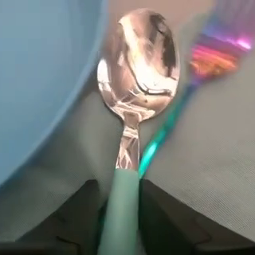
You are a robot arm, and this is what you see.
To touch the spoon at (x=139, y=56), the robot must shift its gripper 1.0 cm right, 5.2 cm up and 2.7 cm forward.
For the arm to point straight at the pale-teal napkin at (x=251, y=135), its up/down shift in the gripper's own frame is 1.9 cm up.
To line the gripper up with the pale-teal napkin at (x=251, y=135), it needs to move 6.1 cm right.
